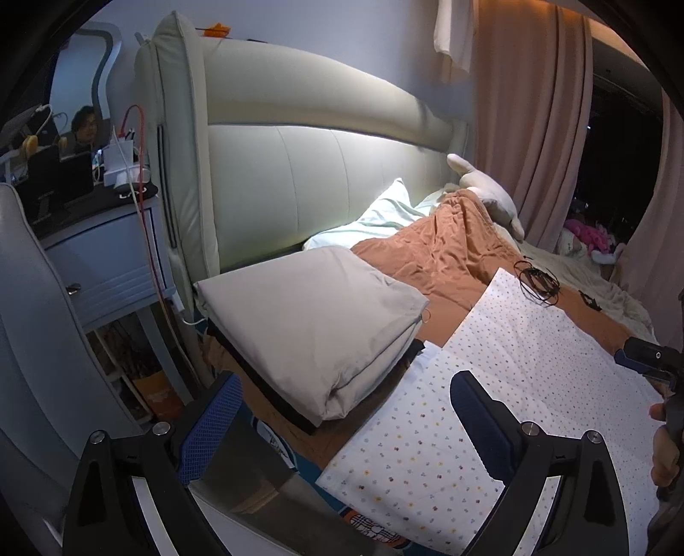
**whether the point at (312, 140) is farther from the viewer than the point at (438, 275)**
no

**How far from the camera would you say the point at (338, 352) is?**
It's roughly 352 mm from the lens.

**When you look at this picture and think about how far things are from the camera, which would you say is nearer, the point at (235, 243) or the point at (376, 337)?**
The closer one is the point at (376, 337).

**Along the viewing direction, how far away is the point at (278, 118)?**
About 590 mm from the camera.

